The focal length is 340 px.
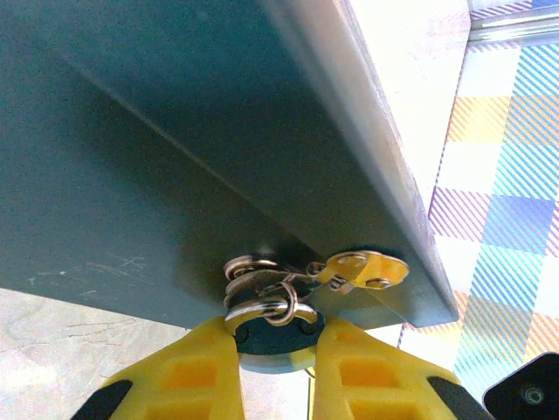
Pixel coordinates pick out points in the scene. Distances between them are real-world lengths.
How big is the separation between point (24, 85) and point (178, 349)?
2.25 inches

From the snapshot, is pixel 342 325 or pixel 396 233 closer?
pixel 396 233

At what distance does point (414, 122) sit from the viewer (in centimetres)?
43.7

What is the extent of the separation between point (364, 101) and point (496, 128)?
68.2 centimetres

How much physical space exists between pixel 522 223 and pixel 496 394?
0.49 m

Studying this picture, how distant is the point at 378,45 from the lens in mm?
321

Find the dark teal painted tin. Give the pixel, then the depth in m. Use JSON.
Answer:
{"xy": [175, 157], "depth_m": 0.050}

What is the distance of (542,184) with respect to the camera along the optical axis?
0.55m

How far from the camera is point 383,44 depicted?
1.078 feet

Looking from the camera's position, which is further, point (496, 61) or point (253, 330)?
point (496, 61)

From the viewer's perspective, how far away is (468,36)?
2.043 ft

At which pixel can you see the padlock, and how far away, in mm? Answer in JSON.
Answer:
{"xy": [272, 339], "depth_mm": 86}

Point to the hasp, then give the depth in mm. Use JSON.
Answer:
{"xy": [362, 270], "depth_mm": 69}

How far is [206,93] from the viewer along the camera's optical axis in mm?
39

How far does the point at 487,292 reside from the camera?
55.9cm

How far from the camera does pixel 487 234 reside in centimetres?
57.5

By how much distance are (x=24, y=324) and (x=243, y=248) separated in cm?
10.7

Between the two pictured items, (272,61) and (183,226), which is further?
(183,226)

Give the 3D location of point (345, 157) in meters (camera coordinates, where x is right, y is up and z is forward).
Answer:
(0.010, 0.007, 0.047)

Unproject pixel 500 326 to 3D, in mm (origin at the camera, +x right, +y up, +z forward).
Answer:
(359, -184, 540)
